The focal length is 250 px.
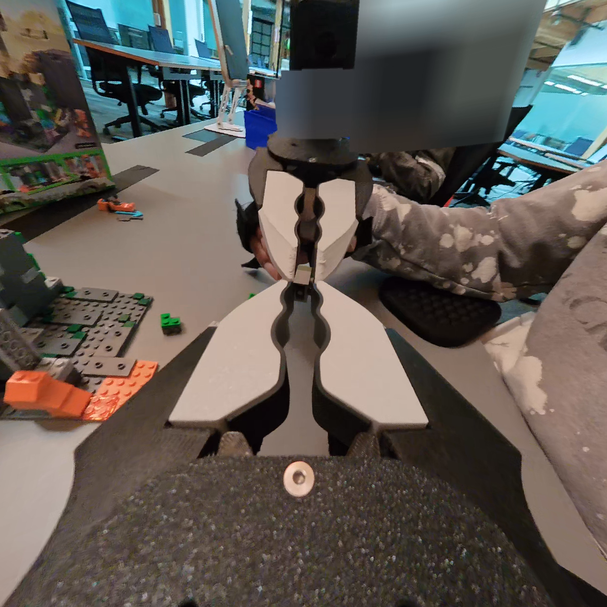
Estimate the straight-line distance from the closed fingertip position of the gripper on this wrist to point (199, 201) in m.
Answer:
0.416

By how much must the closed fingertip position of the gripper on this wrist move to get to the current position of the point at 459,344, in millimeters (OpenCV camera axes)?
(186, 57, 158)

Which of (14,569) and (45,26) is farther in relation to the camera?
(45,26)

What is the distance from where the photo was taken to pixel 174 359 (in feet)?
0.261

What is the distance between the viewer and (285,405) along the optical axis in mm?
77

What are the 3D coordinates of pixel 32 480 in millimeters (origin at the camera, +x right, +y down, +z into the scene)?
(-160, 104, 150)

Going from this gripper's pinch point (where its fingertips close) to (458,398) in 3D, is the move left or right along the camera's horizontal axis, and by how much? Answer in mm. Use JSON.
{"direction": "right", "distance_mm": 43}

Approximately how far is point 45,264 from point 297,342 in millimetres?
288

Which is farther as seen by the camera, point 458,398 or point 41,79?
point 41,79

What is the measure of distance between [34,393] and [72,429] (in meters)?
0.036

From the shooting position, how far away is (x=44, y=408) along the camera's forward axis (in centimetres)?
16.3

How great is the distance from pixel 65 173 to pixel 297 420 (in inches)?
18.54

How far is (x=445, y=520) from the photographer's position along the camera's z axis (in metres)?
0.044

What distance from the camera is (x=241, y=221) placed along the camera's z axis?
0.632 ft

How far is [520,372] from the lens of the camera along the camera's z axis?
0.846ft

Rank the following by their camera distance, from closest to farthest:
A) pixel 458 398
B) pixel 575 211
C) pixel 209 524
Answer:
pixel 209 524 → pixel 458 398 → pixel 575 211

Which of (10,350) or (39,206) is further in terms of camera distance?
(39,206)

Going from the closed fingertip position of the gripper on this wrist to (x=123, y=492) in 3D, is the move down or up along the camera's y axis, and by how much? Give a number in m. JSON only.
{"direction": "down", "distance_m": 0.046}

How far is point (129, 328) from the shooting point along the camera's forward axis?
0.231 metres

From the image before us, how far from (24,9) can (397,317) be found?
557 mm

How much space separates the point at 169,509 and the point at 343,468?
0.032 m

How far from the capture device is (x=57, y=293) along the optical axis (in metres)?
0.245

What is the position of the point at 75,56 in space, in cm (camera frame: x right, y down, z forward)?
(-365.0, -394.8, 407.0)

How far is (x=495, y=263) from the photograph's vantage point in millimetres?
324

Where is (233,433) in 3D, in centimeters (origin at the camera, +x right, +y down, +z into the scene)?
(-1.6, 3.0, 5.9)

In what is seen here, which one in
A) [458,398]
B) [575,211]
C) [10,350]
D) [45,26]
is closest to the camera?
[458,398]

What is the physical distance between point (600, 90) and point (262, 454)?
6956 mm
